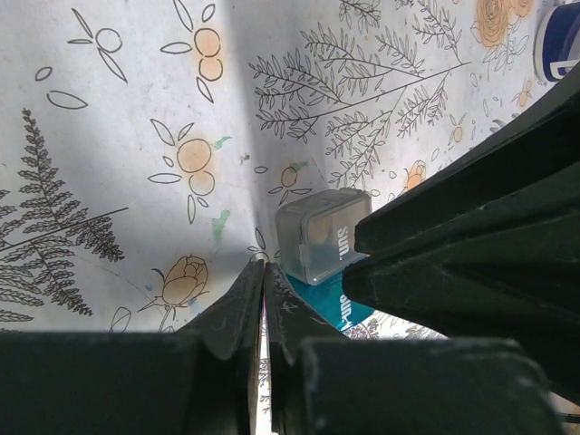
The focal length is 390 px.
1. Which has more distance from the camera: the spot at <141, 38> or the spot at <159, 417>?
1) the spot at <141, 38>
2) the spot at <159, 417>
1) the spot at <141, 38>
2. Looking at this photo, what's the depth of the spot at <313, 158>?
1) 357 millimeters
2) 76 millimeters
3) 165 millimeters
4) 35 millimeters
3) 165 millimeters
3. What's the as-the-crow-flies distance from the spot at <313, 158> to the spot at <96, 109>?
1) 476 millimeters
2) 153 millimeters
3) 270 millimeters
4) 87 millimeters
4) 87 millimeters
4. What's the z-distance of the spot at <427, 250> from the camera?
1) 28 millimeters
2) 14 millimeters
3) 108 millimeters
4) 55 millimeters
3) 108 millimeters
5. What's the camera's distance to the spot at <419, 284>?
1) 475 millimeters
2) 114 millimeters
3) 233 millimeters
2) 114 millimeters
6. Quick one: depth of the spot at <264, 91>?
1) 598 millimeters
2) 293 millimeters
3) 1223 millimeters
4) 143 millimeters
4) 143 millimeters
